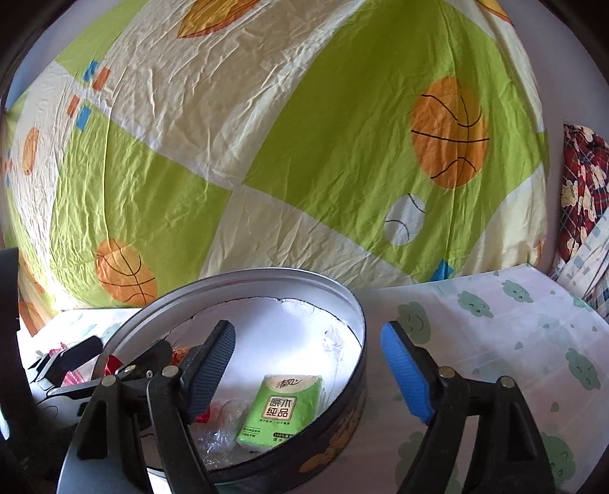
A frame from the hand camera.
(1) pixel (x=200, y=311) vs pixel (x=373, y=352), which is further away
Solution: Pixel (x=200, y=311).
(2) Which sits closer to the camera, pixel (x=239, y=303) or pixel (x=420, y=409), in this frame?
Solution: Pixel (x=420, y=409).
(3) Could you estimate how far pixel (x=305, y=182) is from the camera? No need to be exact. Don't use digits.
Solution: Twenty-eight centimetres.
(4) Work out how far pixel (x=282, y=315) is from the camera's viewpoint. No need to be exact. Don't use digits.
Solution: Twenty-nine centimetres.
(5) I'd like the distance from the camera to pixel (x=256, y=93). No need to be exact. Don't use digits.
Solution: Twenty-two centimetres.
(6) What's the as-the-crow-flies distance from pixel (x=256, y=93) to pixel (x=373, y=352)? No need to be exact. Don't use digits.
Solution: Thirty-two centimetres.
